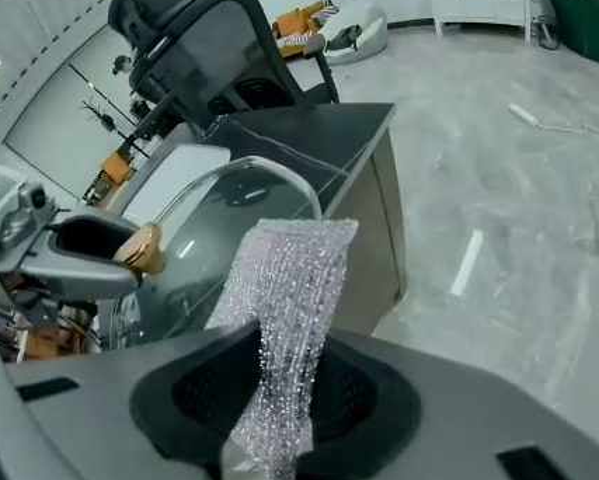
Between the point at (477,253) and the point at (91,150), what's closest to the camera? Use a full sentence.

When the point at (477,253) and the point at (91,150) are compared by distance to the camera, the closer is the point at (477,253).

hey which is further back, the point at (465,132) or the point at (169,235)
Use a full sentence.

Seen from the camera, of the point at (465,132) and the point at (169,235) the further one is the point at (465,132).

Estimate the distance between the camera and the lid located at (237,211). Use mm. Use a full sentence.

The distance between the camera and the lid located at (237,211) comes out to 220 millimeters.

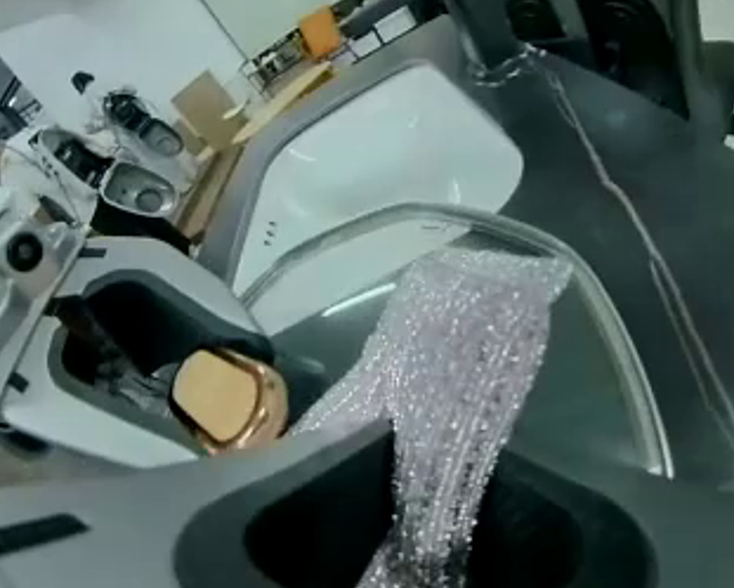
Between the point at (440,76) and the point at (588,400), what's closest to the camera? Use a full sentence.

When the point at (440,76) and the point at (588,400) are compared by distance to the camera, the closer is the point at (588,400).

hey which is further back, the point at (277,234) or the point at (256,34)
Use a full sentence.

Seen from the camera, of the point at (277,234) and the point at (256,34) the further one is the point at (256,34).

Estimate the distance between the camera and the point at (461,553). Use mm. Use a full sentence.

The distance between the camera and the point at (461,553) comes out to 85 millimeters.

